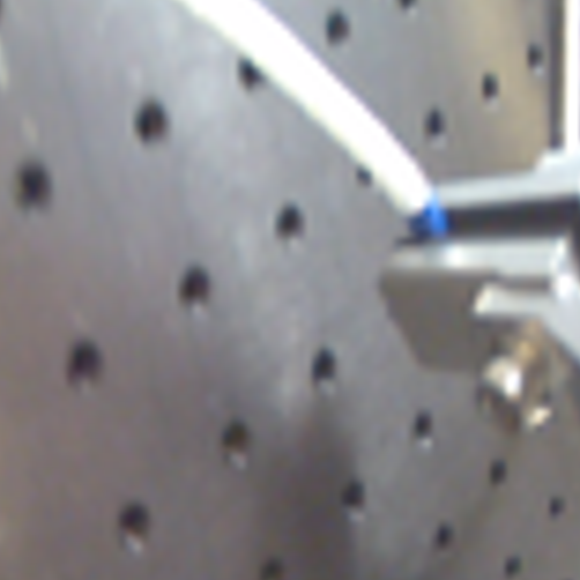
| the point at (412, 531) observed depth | 0.19 meters |
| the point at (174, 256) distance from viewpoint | 0.14 meters |
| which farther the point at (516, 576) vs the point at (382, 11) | The point at (516, 576) |
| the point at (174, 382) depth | 0.14 meters |
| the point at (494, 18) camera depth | 0.20 meters |
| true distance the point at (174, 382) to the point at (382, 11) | 0.08 meters |
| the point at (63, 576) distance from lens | 0.13 meters |
